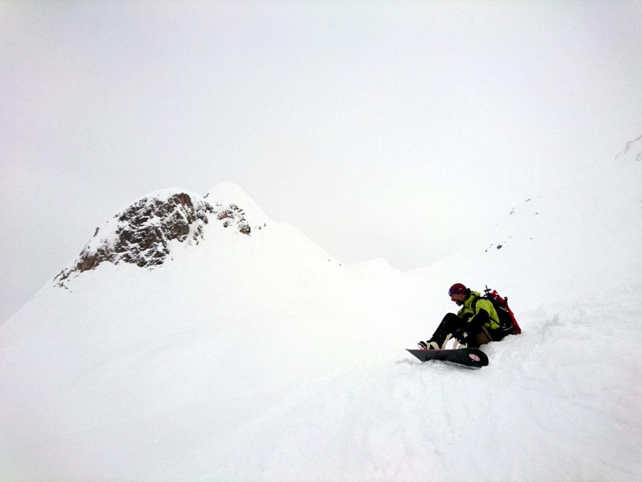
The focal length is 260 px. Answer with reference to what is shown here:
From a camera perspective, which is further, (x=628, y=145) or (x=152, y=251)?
(x=628, y=145)

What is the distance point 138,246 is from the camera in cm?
1934

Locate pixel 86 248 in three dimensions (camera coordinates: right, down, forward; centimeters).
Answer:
(-1778, 55, 1961)

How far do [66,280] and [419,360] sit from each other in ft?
77.3

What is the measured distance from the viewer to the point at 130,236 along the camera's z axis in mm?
19594

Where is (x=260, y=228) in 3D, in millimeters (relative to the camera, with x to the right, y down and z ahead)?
(-6419, -1297, 27469)

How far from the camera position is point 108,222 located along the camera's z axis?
20.7 metres

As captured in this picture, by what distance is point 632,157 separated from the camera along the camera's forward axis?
83.3 feet

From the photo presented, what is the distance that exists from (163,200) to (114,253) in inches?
211

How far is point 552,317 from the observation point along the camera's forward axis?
531cm

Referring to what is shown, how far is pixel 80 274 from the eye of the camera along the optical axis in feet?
59.9

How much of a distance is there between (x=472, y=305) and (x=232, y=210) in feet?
81.6

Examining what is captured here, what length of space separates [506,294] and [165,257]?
84.0 ft

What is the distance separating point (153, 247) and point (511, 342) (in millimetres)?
22056

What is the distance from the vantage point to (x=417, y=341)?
1173 cm

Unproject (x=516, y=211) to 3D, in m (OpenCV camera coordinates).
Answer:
(25.08, -3.82, 33.25)

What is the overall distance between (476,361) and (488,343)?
1123 millimetres

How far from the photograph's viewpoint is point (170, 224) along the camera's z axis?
21.0 meters

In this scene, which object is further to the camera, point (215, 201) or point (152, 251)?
point (215, 201)

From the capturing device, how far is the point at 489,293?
5910 mm
